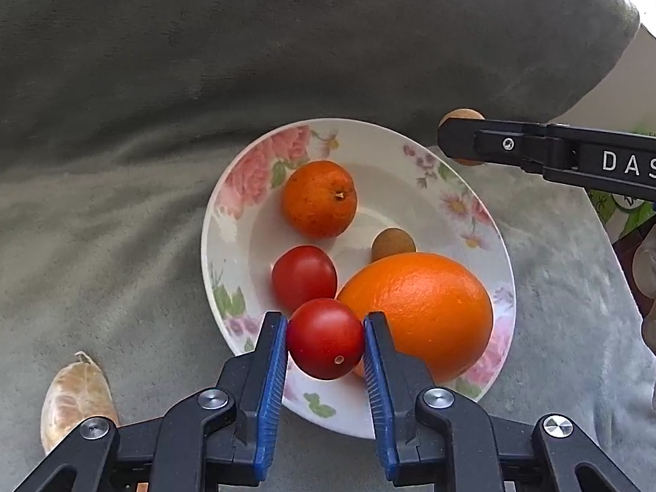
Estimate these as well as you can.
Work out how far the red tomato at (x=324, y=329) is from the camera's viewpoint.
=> Approximately 4.3 inches.
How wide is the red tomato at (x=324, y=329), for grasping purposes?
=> Approximately 0.9 inches.
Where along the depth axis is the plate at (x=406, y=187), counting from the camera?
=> Approximately 9.8 inches.
